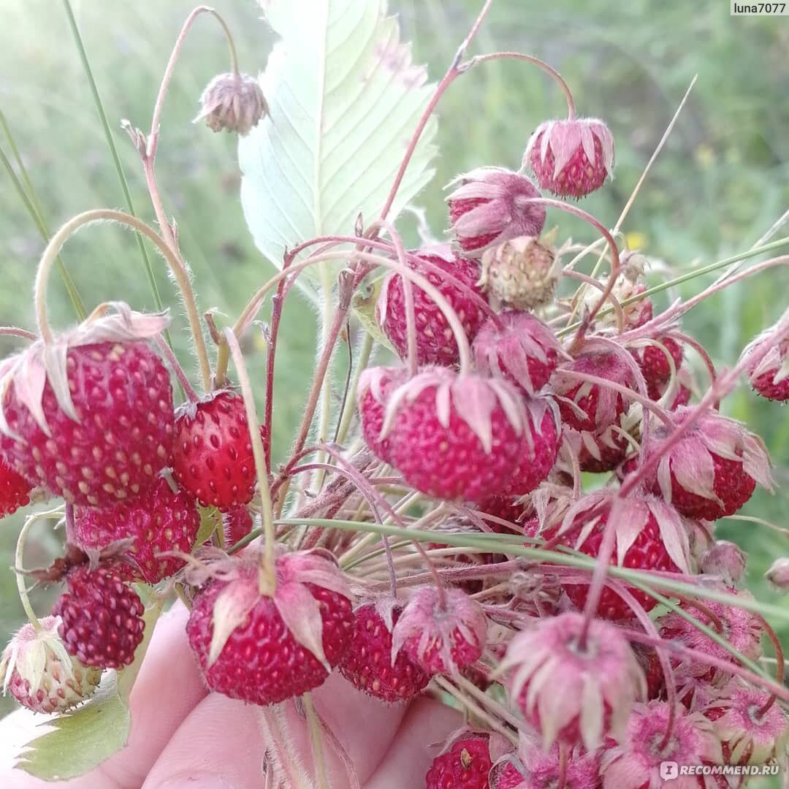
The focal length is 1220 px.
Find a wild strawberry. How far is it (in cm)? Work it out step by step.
Location: (272, 627)
Endpoints: (199, 660), (348, 592)
Size in the image = √((348 - 199)² + (660 - 592)²) = 164 px
Actual size ≈ 1.7 cm
Depth = focal length · actual size / size in the image = 1220 · 1.7 / 164 = 12.6 cm
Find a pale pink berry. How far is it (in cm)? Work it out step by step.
Location: (454, 434)
Endpoints: (386, 412), (521, 453)
Size in the image = √((521 - 386)² + (453 - 412)²) = 141 px
Actual size ≈ 1.3 cm
Depth = focal length · actual size / size in the image = 1220 · 1.3 / 141 = 11.2 cm
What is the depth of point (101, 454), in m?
0.12
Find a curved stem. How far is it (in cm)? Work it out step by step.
Location: (259, 470)
Endpoints: (231, 331), (272, 595)
Size in the image = √((272 - 231)² + (595 - 331)²) = 267 px
Actual size ≈ 2.7 cm
Depth = focal length · actual size / size in the image = 1220 · 2.7 / 267 = 12.3 cm
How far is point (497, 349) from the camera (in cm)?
12.4
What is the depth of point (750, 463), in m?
0.14
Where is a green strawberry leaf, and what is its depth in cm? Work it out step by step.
Location: (89, 724)
Endpoints: (43, 779), (161, 603)
Size in the image = √((161 - 43)² + (779 - 603)²) = 212 px
Actual size ≈ 2.4 cm
Depth = focal length · actual size / size in the image = 1220 · 2.4 / 212 = 13.8 cm
